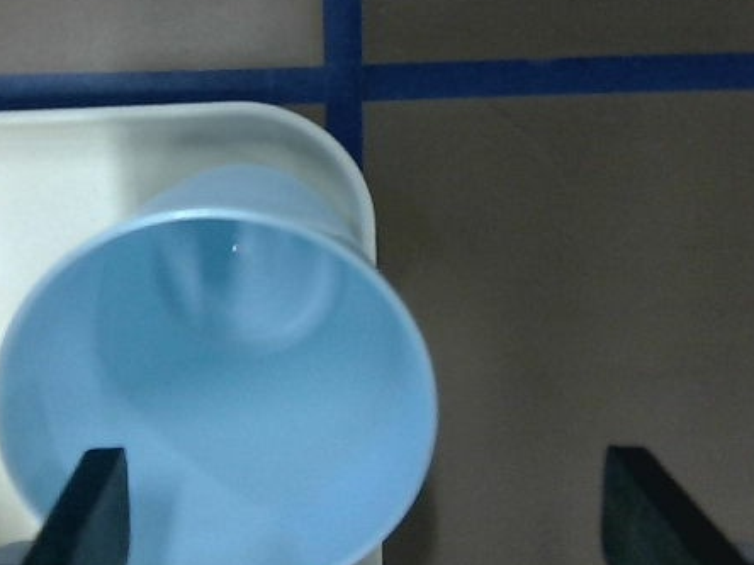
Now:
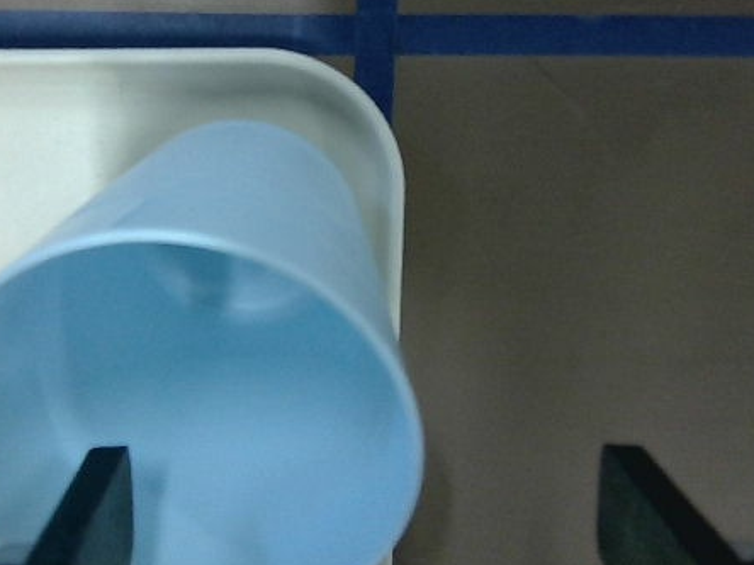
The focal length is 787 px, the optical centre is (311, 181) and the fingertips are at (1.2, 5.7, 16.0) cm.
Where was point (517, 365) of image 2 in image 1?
[499, 381]
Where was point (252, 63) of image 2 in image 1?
[229, 115]
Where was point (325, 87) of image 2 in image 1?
[297, 133]
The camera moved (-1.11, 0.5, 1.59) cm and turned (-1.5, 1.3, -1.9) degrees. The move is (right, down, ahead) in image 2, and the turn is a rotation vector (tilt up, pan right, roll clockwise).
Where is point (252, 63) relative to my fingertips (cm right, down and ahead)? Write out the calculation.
In image 1: (229, 115)
Lens distortion: small
Corrected for the turn = (229, 115) rotated by (1.5, -1.3, 1.9) degrees = (213, 91)
Parallax in x = 213 - 252 = -39 px
Pixels from centre = 213 - 311 = -98 px
Depth = (focal length * move right - pixels from centre * move ahead) / parallax = (787 * (-1.11) - (-98) * 1.59) / (-39) = (-873.57 - (-155.82)) / (-39) = -717.75 / (-39) = 18.4 cm
Right of the camera = (x - centre x) * depth / focal length = (252 - 311) * 18.4 / 787 = -1.4 cm
Down from the camera = (y - centre y) * depth / focal length = (63 - 181) * 18.4 / 787 = -2.8 cm
Offset = (right, down, depth) - fingertips = (-1.4, -2.8, 18.4) - (1.2, 5.7, 16.0) = (-2.6, -8.5, 2.4) cm
Between the fingers? no
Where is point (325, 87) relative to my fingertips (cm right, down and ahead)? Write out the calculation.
In image 1: (297, 133)
Lens distortion: small
Corrected for the turn = (297, 133) rotated by (1.5, -1.3, 1.9) degrees = (281, 112)
Parallax in x = 281 - 325 = -44 px
Pixels from centre = 281 - 311 = -30 px
Depth = (focal length * move right - pixels from centre * move ahead) / parallax = (787 * (-1.11) - (-30) * 1.59) / (-44) = (-873.57 - (-47.7)) / (-44) = -825.87 / (-44) = 18.8 cm
Right of the camera = (x - centre x) * depth / focal length = (325 - 311) * 18.8 / 787 = 0.3 cm
Down from the camera = (y - centre y) * depth / focal length = (87 - 181) * 18.8 / 787 = -2.2 cm
Offset = (right, down, depth) - fingertips = (0.3, -2.2, 18.8) - (1.2, 5.7, 16.0) = (-0.9, -7.9, 2.8) cm
Between the fingers? no
